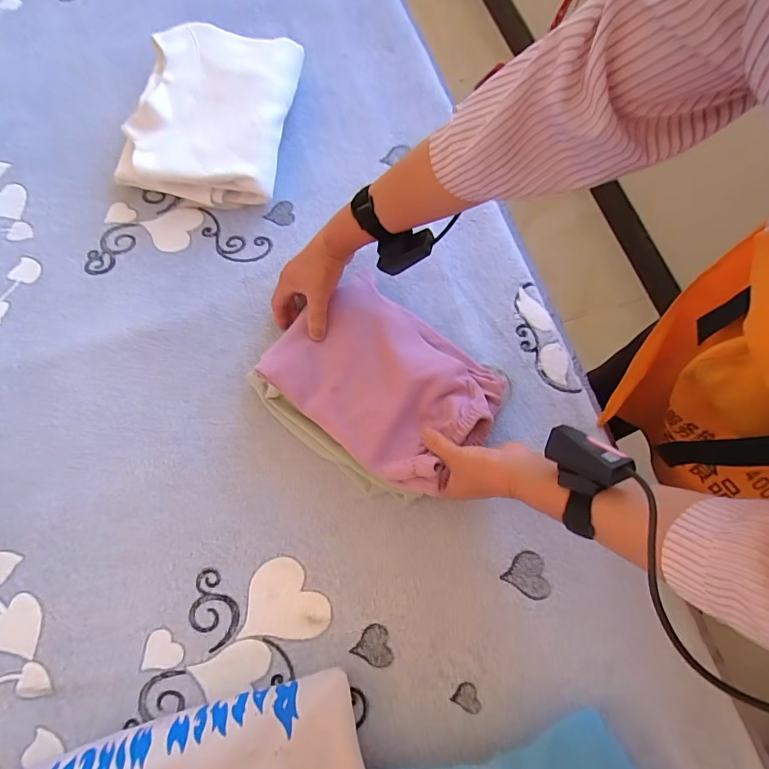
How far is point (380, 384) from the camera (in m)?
0.50
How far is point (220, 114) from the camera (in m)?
0.63
